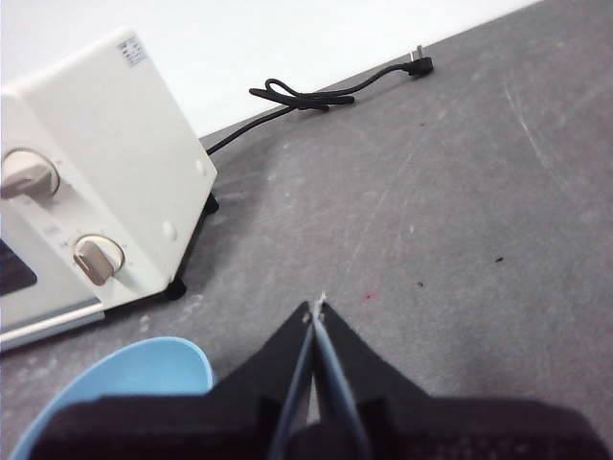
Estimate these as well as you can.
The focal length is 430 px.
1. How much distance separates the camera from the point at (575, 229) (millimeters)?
~277 mm
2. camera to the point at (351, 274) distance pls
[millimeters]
~325 mm
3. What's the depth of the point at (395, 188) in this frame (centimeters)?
~39.7 cm
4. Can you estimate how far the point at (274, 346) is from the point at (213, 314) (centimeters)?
~26.6 cm
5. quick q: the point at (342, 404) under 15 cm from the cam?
Yes
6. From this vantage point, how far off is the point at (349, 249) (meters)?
~0.351 m
